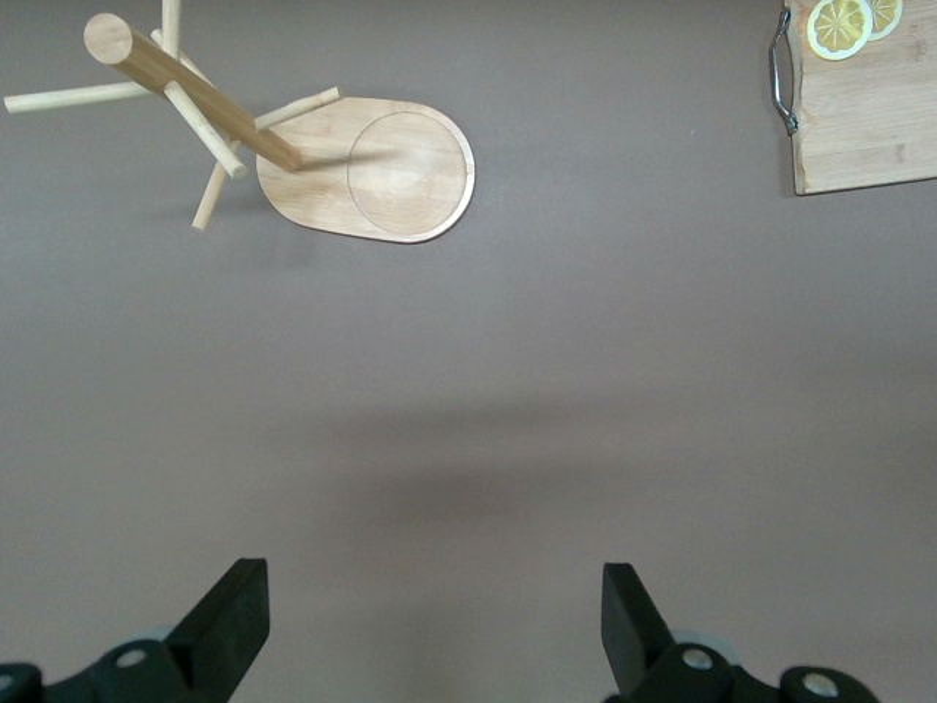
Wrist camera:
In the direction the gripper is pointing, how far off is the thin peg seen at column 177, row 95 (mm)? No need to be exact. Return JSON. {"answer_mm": 176}
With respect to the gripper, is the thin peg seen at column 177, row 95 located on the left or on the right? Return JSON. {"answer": "left"}
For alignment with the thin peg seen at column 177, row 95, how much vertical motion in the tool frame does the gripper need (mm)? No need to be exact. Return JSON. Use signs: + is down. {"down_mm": -198}
